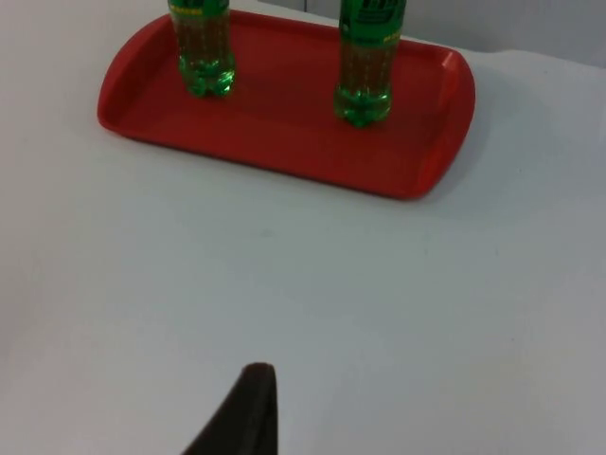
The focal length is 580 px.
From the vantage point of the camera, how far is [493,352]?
0.44 metres

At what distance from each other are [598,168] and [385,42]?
0.802 ft

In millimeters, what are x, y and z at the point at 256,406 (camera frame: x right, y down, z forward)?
(-7, 26, 94)

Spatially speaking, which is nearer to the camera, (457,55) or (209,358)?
(209,358)

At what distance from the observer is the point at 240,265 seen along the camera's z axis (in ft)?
1.60

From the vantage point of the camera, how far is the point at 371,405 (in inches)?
16.16

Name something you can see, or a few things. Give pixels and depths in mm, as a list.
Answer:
- tray (284, 129): 602 mm

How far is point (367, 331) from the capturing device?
0.45m

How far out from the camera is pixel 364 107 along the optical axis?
591 mm

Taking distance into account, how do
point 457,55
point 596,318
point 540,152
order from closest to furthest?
point 596,318 < point 540,152 < point 457,55

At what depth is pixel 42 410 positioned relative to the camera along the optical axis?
1.330 feet

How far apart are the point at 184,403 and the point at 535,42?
58.7 centimetres

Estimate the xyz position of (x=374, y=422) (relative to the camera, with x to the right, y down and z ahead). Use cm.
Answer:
(5.0, 12.4, 40.2)

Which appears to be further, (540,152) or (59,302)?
(540,152)

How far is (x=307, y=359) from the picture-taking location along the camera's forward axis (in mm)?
433

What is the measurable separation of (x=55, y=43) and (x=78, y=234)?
1.060 ft

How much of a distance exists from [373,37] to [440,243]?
196 mm

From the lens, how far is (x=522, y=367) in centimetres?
43.1
